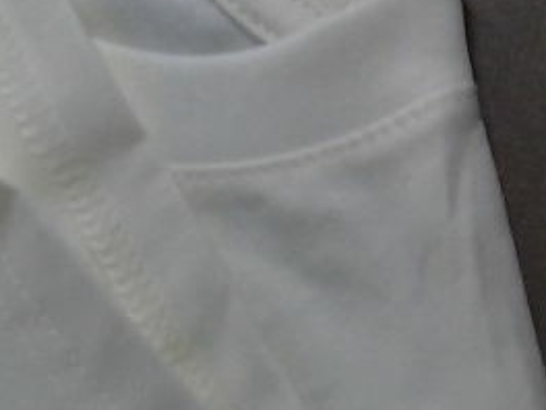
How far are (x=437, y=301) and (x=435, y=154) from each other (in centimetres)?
2.5

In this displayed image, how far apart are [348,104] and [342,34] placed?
0.013m

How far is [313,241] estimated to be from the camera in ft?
0.542

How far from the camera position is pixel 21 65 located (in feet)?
0.615

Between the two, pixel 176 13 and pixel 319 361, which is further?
pixel 176 13

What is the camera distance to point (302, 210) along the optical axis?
16.7cm

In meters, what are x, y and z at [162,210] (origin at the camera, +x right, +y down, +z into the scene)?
(-0.019, 0.001, 0.174)

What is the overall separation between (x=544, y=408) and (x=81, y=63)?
0.339 ft

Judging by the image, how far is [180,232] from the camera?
0.172 meters

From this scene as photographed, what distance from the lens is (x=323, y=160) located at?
0.550 ft

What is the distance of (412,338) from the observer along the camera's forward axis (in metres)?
0.157

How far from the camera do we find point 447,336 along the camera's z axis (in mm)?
155

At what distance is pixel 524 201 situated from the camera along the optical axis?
15.7 centimetres

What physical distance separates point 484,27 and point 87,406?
0.095m

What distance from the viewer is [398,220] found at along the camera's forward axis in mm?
161

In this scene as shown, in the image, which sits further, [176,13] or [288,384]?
[176,13]

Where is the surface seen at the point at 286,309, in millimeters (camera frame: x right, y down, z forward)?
(2, 18, 164)

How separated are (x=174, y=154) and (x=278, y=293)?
0.032 meters

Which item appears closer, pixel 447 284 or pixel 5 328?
pixel 447 284

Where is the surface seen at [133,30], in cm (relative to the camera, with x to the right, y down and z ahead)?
(-2.5, -3.1, 18.4)
